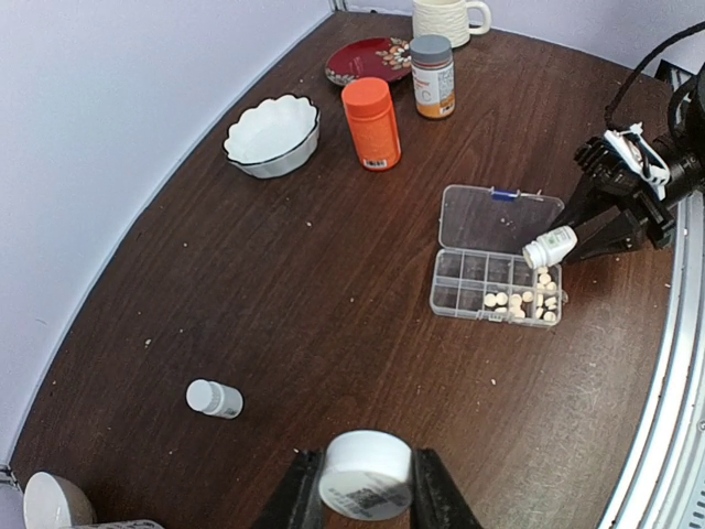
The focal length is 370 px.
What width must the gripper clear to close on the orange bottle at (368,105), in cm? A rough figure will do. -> About 5 centimeters.
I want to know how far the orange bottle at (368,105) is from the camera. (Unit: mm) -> The camera is 355 millimeters from the orange bottle at (368,105).
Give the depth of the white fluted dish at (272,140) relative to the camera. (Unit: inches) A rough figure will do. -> Roughly 20 inches from the viewpoint.
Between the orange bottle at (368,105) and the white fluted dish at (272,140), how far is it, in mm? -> Around 200 millimeters.
